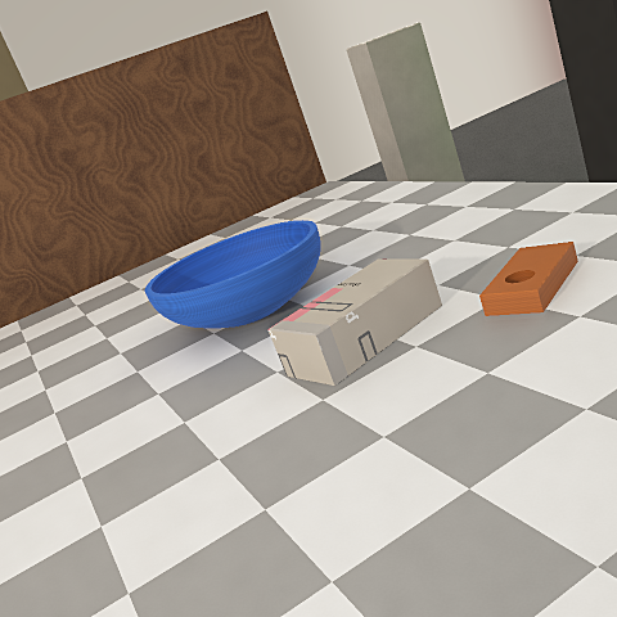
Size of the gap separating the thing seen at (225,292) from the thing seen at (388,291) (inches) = 2.3 inches
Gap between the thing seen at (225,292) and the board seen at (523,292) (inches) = 5.2 inches
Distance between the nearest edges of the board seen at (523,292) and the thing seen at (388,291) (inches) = 1.3 inches
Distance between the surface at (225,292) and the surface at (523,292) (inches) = 7.2 inches
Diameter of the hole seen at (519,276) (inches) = 0.6 inches
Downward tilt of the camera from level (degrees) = 18°
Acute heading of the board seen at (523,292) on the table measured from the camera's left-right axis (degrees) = 55°
